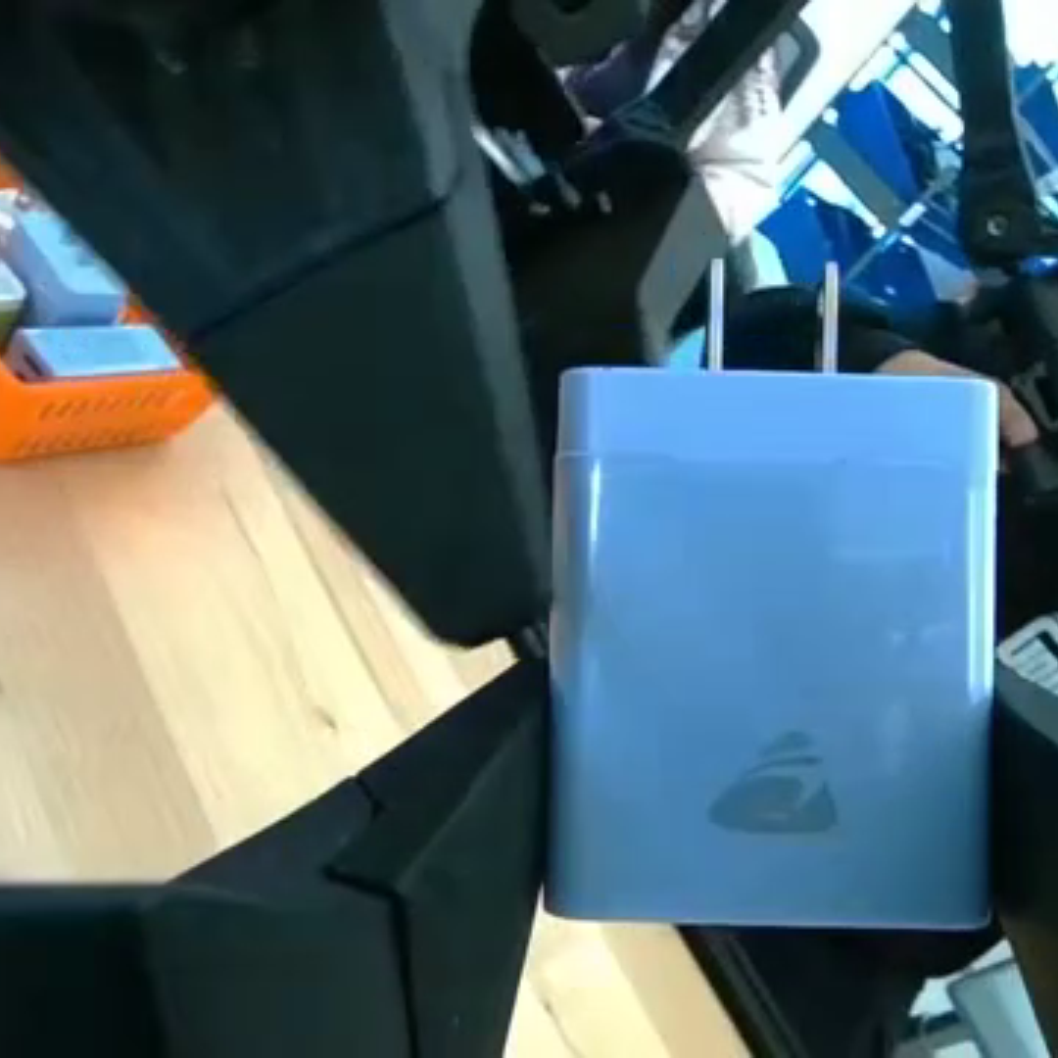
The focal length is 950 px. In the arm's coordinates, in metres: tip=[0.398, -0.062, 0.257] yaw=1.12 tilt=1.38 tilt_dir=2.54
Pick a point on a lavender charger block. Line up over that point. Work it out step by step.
Lavender charger block: pixel (780, 648)
Going straight down, the gripper lands at: (755, 704)
Error right in the image ≈ -0.008 m (as if seen from straight overhead; perspective puts the point's pixel right of the landing spot)
Error up in the image ≈ -0.008 m (as if seen from straight overhead; perspective puts the point's pixel above the landing spot)
Image right, in the arm's axes = (cos(yaw), sin(yaw)) = (cos(1.12), sin(1.12)) = (0.436, 0.900)
Image up, in the arm's axes = (-sin(yaw), cos(yaw)) = (-0.900, 0.436)
Move = error right · image right + error up · image up = -0.008 · (0.436, 0.900) + (-0.008) · (-0.900, 0.436) = (0.004, -0.011) m
New position = tip + move = (0.398, -0.062) + (0.004, -0.011) = (0.402, -0.073) m
Distance to move = √(0.004² + (-0.011)²) = 0.012 m
Lined up before the move (within 0.02 m)? 0.012 < 0.02, so yes
